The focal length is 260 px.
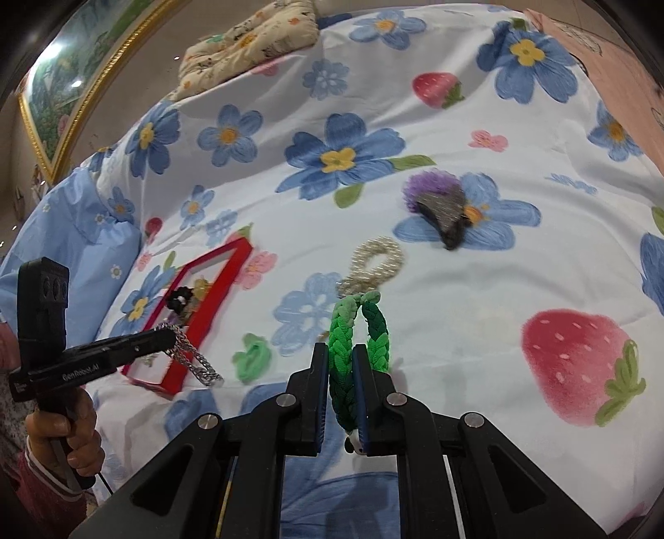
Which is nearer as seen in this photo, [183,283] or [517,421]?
[517,421]

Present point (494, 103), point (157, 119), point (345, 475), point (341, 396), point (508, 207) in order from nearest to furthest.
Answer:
point (341, 396) < point (345, 475) < point (508, 207) < point (494, 103) < point (157, 119)

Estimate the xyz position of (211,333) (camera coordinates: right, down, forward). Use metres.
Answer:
(-0.167, 0.066, 0.308)

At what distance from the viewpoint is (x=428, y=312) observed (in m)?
0.206

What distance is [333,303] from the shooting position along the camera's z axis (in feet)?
0.859

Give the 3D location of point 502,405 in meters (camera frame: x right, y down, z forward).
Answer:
(0.106, 0.078, 0.125)

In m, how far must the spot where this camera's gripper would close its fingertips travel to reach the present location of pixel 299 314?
0.147

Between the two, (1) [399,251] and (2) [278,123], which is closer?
(1) [399,251]

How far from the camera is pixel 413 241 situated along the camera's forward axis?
27.0 centimetres

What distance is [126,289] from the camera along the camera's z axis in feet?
1.975

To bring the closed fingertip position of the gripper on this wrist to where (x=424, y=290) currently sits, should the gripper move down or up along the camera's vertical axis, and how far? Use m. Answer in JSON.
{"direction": "up", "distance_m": 0.031}

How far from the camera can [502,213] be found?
245 millimetres

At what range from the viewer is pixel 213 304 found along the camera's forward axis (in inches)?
13.14

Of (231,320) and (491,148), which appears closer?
(231,320)

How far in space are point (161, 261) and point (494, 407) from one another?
0.780m

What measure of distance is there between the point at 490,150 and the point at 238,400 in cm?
51.7

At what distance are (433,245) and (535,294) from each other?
120mm

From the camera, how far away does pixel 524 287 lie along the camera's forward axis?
7.01 inches

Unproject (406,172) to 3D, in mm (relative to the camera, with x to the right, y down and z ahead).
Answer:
(114, -185, 383)

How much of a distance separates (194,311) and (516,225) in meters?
0.450

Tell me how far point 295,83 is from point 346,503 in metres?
0.700

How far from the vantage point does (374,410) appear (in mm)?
72

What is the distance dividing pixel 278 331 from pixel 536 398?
0.243 meters

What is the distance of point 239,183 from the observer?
583 millimetres

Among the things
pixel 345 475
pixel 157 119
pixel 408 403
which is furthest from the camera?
pixel 157 119

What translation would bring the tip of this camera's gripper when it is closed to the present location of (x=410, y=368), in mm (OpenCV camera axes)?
(53, 26, 48)

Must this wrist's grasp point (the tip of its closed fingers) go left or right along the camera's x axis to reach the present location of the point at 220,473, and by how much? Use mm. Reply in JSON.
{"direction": "left", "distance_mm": 34}
